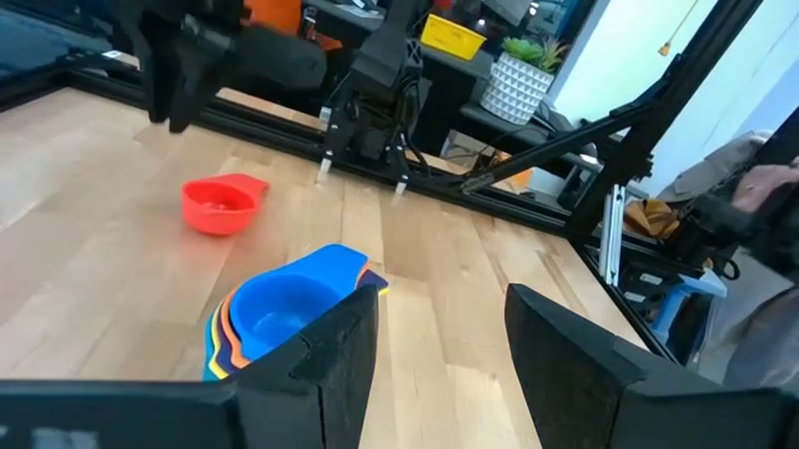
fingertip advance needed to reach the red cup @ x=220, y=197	26cm
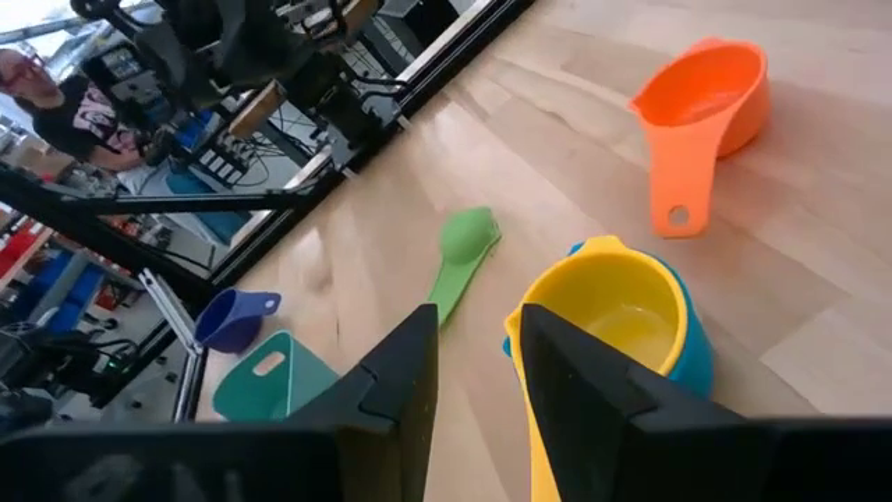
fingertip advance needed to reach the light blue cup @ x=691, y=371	6cm
